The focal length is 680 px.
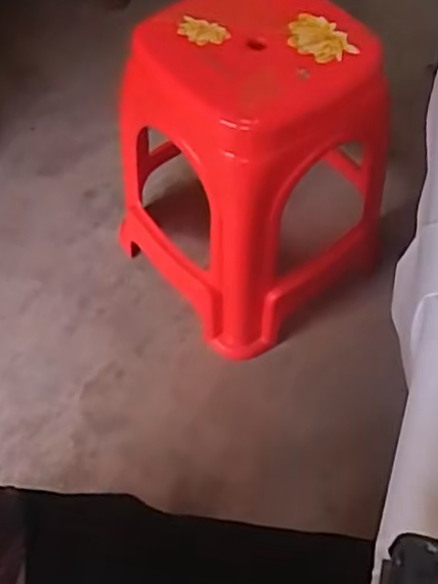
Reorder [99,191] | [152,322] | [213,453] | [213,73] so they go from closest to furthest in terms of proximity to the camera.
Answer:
[213,73]
[213,453]
[152,322]
[99,191]

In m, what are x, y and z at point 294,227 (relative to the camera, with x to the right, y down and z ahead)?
(0.139, -0.119, 1.241)

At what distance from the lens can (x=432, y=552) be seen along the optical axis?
0.353 meters

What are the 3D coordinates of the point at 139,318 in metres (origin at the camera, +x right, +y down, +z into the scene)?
(-0.140, 0.046, 1.209)

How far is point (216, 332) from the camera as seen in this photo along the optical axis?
3.700ft

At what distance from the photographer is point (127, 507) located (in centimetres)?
51.7

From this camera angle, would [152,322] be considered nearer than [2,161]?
Yes

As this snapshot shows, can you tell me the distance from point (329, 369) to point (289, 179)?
1.222ft

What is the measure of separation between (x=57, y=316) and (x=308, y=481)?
50.8cm

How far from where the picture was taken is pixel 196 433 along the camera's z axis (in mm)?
1091

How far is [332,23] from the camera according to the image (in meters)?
0.889

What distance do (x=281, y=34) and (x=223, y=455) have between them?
0.632m

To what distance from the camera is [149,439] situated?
1087mm

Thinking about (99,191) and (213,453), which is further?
(99,191)

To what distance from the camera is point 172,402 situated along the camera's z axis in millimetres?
1120

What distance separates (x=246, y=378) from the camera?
3.700ft

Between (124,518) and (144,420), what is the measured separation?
0.593m

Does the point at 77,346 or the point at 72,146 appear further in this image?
the point at 72,146

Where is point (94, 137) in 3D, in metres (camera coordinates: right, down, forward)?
(-0.258, -0.321, 1.396)

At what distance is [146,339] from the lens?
119.5 cm

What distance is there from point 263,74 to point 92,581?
0.620 m

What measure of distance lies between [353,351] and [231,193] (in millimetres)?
366

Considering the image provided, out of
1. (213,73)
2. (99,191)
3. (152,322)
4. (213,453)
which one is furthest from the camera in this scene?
(99,191)
